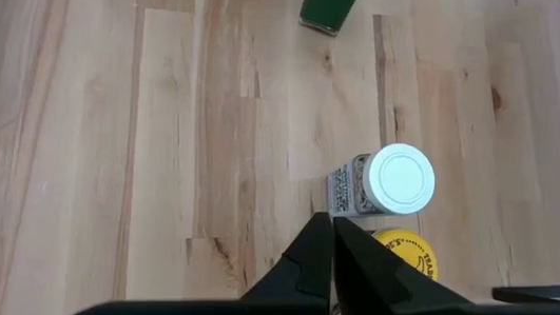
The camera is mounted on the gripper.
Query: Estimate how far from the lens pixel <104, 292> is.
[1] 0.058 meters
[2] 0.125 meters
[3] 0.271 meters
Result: [3] 0.271 meters
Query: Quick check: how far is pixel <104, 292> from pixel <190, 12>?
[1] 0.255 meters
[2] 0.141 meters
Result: [1] 0.255 meters
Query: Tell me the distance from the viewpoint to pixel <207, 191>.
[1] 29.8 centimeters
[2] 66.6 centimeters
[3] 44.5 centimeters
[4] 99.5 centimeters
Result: [1] 29.8 centimeters
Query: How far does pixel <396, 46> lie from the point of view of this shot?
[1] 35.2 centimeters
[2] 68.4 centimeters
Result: [1] 35.2 centimeters
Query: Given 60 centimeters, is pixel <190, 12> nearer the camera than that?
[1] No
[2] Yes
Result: [2] Yes
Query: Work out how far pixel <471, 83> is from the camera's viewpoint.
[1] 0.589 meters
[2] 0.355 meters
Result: [2] 0.355 meters
